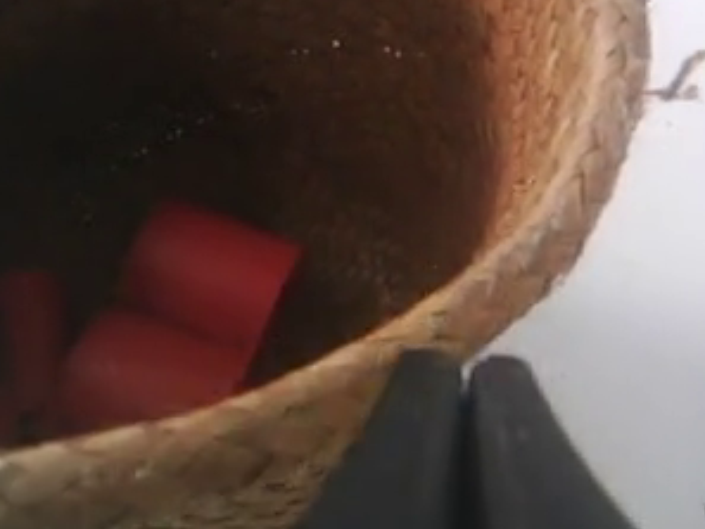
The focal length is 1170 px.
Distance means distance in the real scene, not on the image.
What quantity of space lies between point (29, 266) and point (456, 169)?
18.3cm

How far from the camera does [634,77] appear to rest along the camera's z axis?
0.722 ft

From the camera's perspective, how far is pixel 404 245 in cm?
47.7

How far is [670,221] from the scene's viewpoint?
0.51m

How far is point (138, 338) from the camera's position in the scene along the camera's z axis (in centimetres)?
41.4

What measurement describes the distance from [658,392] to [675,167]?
11.5 centimetres

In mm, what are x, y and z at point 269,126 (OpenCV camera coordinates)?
(-34, -57, 484)

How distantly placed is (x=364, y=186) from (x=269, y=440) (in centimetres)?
30.1

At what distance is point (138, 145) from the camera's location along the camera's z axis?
1.668 ft

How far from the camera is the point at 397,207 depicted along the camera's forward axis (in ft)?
1.54

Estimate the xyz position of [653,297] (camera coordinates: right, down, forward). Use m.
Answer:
(0.127, 0.015, 0.489)

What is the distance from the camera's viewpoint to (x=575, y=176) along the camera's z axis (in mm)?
209

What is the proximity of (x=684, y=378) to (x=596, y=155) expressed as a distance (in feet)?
0.92

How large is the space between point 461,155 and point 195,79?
0.14 m

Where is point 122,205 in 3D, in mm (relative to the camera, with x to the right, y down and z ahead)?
(-95, -25, 497)

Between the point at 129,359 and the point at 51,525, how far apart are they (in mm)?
231

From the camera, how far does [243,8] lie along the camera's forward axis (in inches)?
16.95

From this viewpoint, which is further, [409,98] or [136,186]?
[136,186]

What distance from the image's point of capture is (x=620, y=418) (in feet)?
1.51
